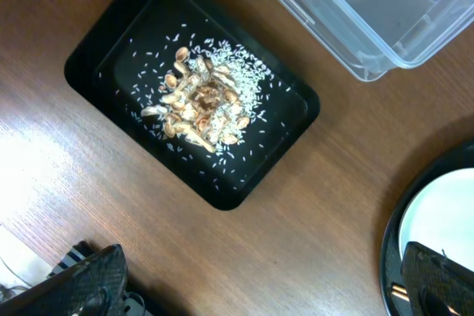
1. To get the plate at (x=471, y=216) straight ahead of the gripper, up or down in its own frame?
down
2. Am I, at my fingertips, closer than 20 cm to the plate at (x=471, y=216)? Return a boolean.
false
